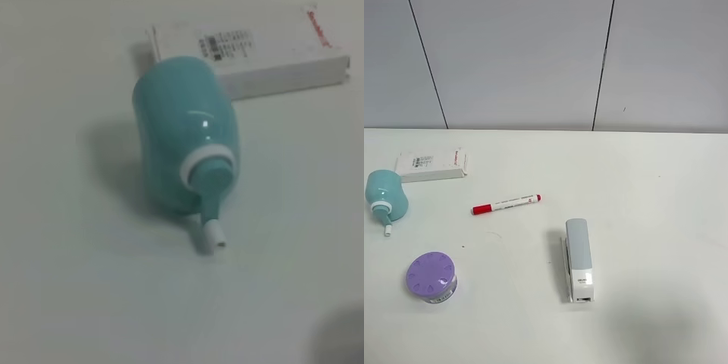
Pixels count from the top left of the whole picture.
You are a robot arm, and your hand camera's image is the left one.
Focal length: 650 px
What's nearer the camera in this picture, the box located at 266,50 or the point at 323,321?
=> Pretty sure it's the point at 323,321.
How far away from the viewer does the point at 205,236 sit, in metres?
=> Roughly 0.383 metres.
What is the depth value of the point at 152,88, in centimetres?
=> Roughly 37.0 centimetres.
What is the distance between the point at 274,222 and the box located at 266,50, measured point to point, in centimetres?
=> About 13.7 centimetres, straight-line.
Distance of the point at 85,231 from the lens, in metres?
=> 0.393 metres, roughly.
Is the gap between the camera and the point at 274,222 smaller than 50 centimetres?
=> Yes
